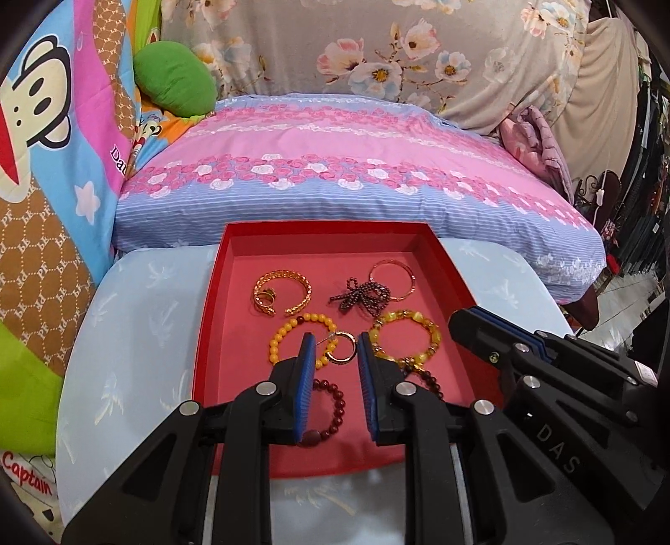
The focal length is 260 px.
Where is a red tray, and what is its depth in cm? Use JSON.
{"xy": [329, 252], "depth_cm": 31.4}
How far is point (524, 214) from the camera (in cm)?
43.2
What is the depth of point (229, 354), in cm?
21.1
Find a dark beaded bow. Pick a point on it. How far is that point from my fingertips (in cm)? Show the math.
Where the fingertips would meet: at (334, 339), depth ≈ 13.1 cm
Dark beaded bow: at (359, 294), depth ≈ 26.5 cm
Ahead = object depth - fingertip depth = 26.5 - 13.1 = 13.4 cm
Right of the fingertips ≈ 2.5 cm
Down from the fingertips ≈ -1.2 cm
Straight-line distance = sqrt(ahead^2 + right^2 + down^2) = sqrt(13.4^2 + 2.5^2 + (-1.2)^2) = 13.7 cm
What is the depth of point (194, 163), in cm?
39.1
